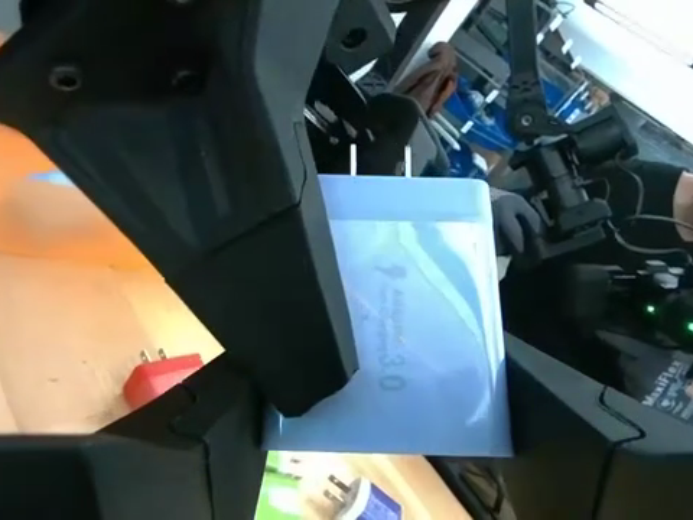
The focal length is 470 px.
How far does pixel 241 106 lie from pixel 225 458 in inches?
2.09

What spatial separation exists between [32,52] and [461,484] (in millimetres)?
433

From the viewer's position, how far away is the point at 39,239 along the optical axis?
304mm

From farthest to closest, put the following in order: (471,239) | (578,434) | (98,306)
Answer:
(98,306) → (471,239) → (578,434)

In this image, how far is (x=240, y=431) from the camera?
0.075 meters

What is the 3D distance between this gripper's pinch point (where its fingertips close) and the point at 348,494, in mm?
243

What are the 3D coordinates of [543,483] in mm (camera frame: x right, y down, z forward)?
(32, 37, 77)

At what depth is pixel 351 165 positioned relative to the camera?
0.134m

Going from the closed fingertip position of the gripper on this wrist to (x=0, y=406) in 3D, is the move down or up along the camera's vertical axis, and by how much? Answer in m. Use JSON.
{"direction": "down", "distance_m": 0.056}

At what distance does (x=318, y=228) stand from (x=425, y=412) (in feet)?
0.123

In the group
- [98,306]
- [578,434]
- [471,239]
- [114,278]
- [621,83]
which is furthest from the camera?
[621,83]

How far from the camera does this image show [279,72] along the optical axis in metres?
0.075

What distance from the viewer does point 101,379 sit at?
27.9 centimetres

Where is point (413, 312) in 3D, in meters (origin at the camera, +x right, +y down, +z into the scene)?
(0.012, 0.010, 0.088)

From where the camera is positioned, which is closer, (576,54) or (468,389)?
(468,389)

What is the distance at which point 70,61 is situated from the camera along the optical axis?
7.3 centimetres

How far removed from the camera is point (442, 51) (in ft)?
9.789

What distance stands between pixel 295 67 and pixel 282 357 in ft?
0.159

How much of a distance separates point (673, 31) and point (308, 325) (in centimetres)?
502.0

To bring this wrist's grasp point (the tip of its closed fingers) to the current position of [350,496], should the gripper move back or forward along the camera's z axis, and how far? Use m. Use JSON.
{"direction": "forward", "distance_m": 0.197}

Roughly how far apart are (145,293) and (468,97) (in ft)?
12.024

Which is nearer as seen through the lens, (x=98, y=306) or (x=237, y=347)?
(x=237, y=347)

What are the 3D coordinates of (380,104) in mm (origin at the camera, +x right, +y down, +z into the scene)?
(11, -52, 158)

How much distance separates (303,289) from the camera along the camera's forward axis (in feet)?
0.243

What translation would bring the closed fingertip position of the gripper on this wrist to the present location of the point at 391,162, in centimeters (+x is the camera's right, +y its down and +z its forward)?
(0.6, -4.8, 2.3)

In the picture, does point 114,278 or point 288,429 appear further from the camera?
point 114,278

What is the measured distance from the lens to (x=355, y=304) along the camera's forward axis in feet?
0.289
